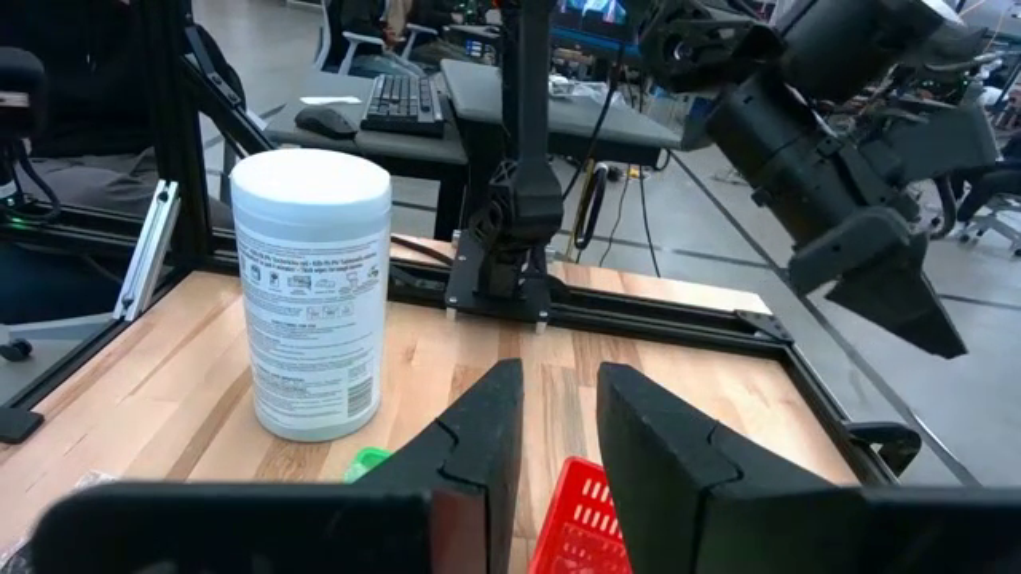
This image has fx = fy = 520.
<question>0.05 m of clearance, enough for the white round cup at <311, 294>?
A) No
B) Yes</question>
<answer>A)</answer>
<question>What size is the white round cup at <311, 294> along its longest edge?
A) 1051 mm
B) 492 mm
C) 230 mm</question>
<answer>C)</answer>
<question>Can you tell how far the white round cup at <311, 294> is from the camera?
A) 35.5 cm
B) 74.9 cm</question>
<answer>A)</answer>
